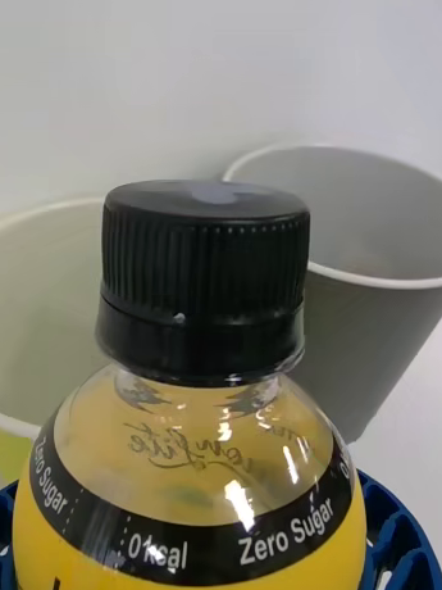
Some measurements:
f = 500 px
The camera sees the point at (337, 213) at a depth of 49 centimeters.
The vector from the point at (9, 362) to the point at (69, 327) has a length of 5 centimeters.
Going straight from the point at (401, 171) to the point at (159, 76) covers 23 centimeters.
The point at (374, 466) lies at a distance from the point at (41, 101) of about 42 centimeters.
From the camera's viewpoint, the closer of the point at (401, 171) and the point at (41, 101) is the point at (41, 101).
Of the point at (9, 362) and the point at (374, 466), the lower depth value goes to the point at (9, 362).
